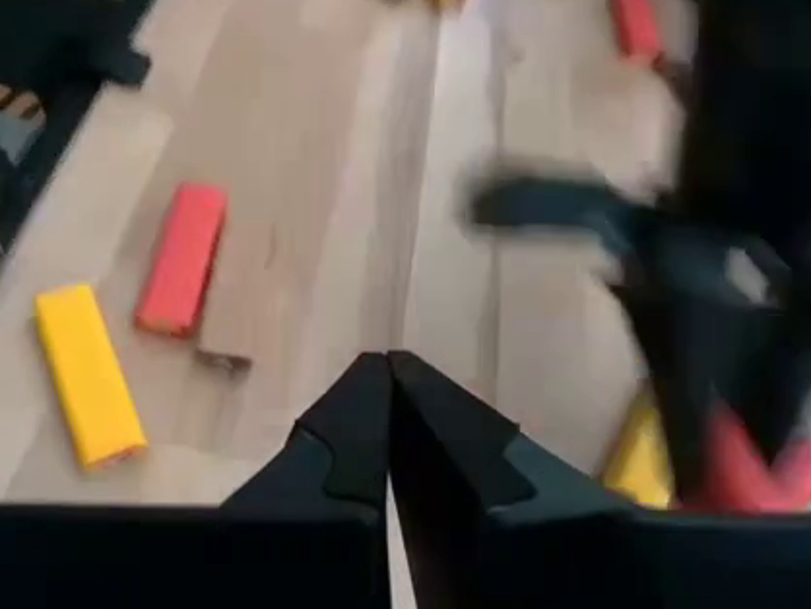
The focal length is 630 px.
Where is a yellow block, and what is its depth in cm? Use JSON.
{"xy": [103, 419], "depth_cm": 23.4}
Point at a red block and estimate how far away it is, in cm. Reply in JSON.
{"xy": [167, 311], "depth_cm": 26.4}
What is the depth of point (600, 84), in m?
0.43
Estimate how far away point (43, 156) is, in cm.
31.1
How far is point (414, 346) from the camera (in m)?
0.29
